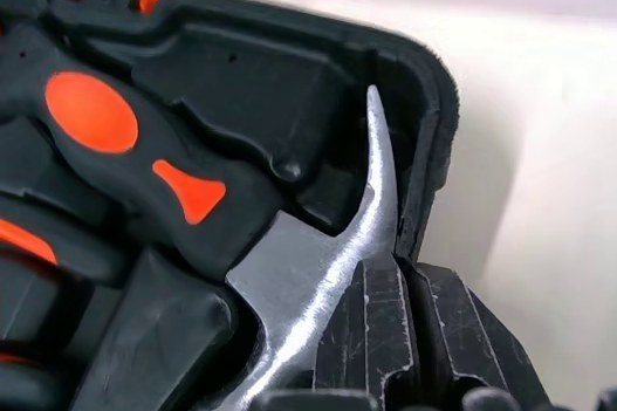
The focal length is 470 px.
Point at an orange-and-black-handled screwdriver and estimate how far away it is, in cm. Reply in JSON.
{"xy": [214, 203], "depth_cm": 12.7}
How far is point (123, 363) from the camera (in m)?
0.12
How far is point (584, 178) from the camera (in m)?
0.15
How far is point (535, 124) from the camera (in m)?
0.17
